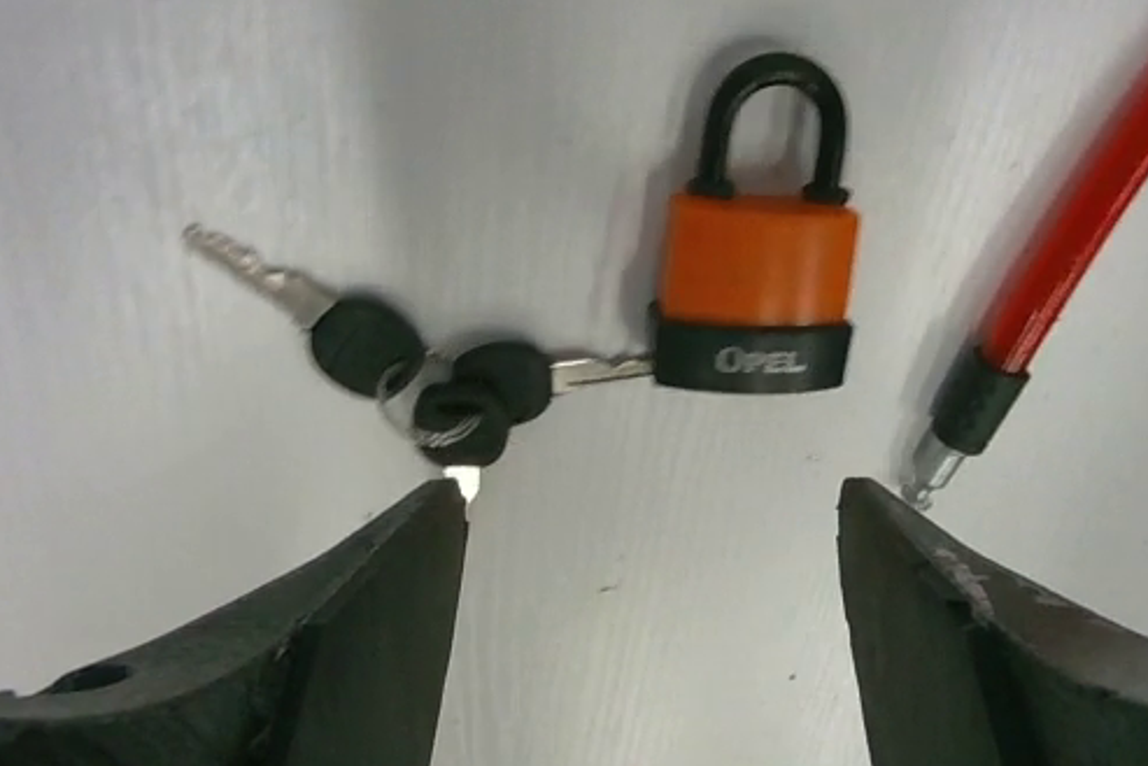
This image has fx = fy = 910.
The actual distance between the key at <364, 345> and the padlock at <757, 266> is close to 0.09 m.
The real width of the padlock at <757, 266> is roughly 0.04 m.
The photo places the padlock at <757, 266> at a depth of 0.19 m.
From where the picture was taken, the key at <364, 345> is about 0.20 m away.
